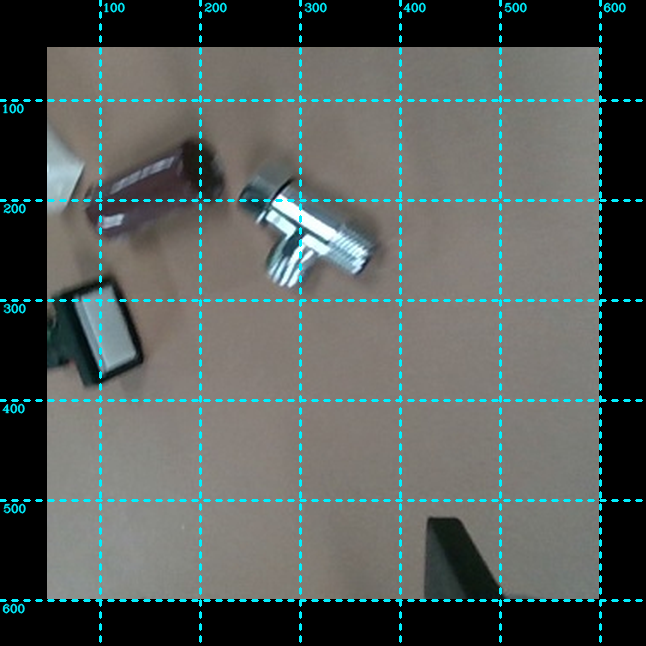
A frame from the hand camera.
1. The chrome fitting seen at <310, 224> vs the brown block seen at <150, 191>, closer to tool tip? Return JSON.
{"estimate": "chrome fitting"}
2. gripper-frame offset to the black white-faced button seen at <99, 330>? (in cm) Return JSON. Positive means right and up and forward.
{"right_cm": -7.6, "up_cm": 3.3, "forward_cm": 17.2}
